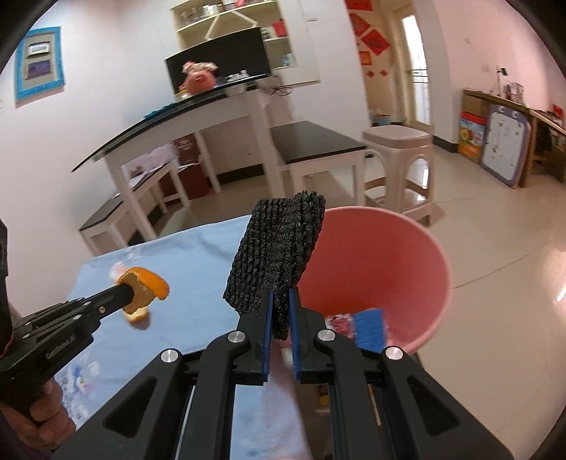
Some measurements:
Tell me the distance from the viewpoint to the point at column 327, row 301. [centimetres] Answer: 35.6 cm
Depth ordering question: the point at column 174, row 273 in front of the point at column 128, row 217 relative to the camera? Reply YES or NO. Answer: YES
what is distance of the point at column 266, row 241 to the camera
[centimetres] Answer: 15.6 cm
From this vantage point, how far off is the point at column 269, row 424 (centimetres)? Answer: 13.2 cm
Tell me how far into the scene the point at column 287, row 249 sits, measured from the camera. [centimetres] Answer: 12.7 cm
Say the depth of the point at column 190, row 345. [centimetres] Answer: 21.4 cm
